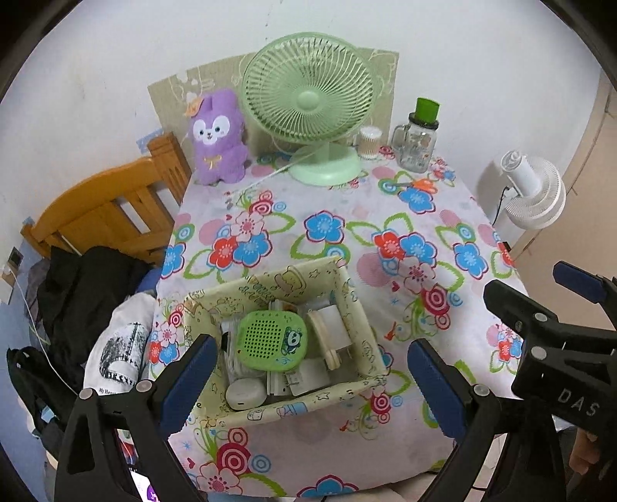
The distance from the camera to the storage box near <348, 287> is two hundred fifty-five millimetres.
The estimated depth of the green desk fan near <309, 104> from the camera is two hundred ninety-five millimetres.
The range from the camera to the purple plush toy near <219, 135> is four hundred twenty-eight millimetres.
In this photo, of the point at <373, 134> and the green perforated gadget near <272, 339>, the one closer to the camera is the green perforated gadget near <272, 339>.
